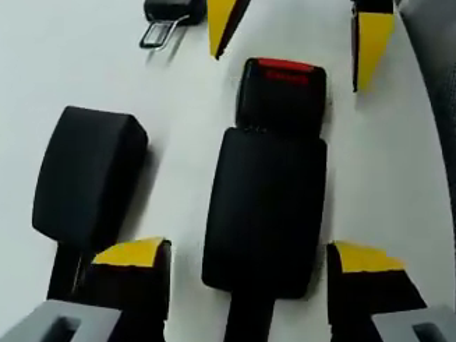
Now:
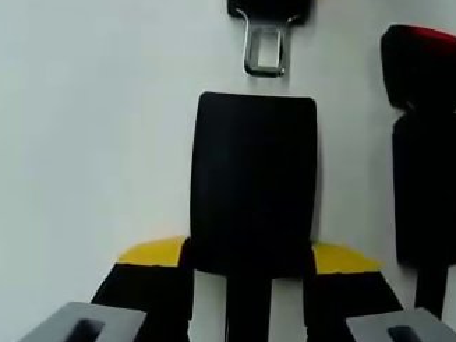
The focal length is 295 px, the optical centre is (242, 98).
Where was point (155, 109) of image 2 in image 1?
hidden
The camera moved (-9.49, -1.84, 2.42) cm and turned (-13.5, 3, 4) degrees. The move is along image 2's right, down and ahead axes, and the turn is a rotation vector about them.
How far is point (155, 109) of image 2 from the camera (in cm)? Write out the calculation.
Match in image 1: hidden, so can't triangulate
Depth ≈ 15.1 cm
